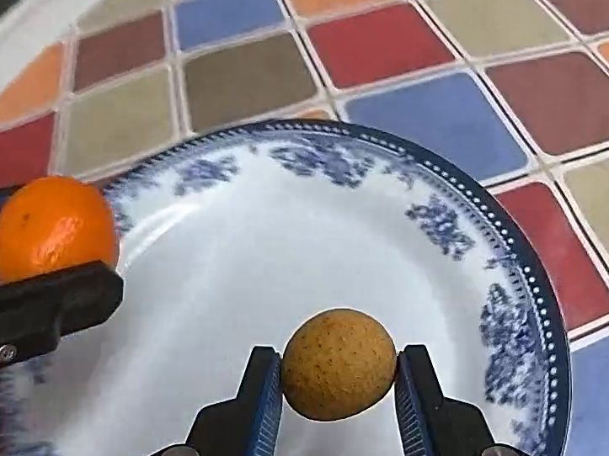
### Between the small brown fruit @ (x=341, y=354) and the blue-rimmed plate @ (x=253, y=229), what's the distance (metres)? A rough figure will do.
Estimated: 0.11 metres.

### As seen in the photo, which lies farther from the camera: the blue-rimmed plate @ (x=253, y=229) or the small brown fruit @ (x=341, y=354)?
The blue-rimmed plate is deeper.

